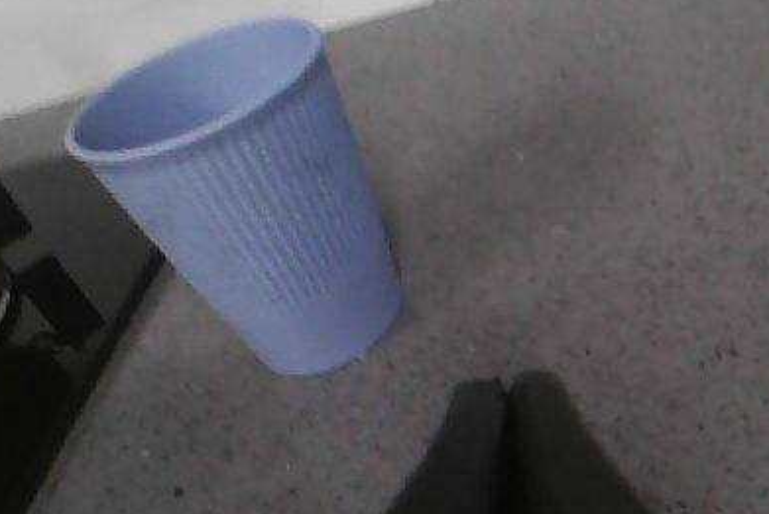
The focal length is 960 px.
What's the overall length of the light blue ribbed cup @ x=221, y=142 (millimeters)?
119 millimeters
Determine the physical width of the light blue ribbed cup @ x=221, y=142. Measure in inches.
2.8 inches
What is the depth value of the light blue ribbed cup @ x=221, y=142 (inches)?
10.4 inches
